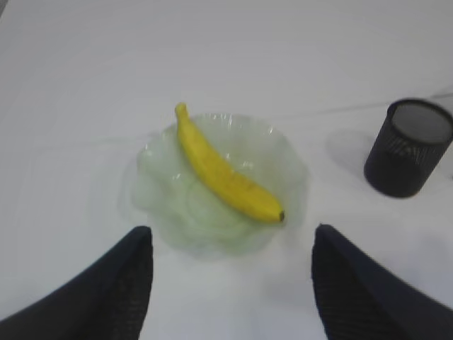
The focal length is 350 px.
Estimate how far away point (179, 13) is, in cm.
82.6
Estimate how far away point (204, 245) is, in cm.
43.0
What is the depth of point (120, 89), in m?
0.637
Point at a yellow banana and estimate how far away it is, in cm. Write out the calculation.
Pixel: (223, 173)
Edge pixels: (177, 126), (270, 222)
Apparent size = sqrt((270 - 177)^2 + (222 - 126)^2) = 134 px
True size: about 18.0 cm
Distance from the camera = focal length * true size / apparent size = 350 * 18.0 / 134 = 47.0 cm
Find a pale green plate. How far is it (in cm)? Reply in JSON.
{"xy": [159, 192], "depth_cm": 45.4}
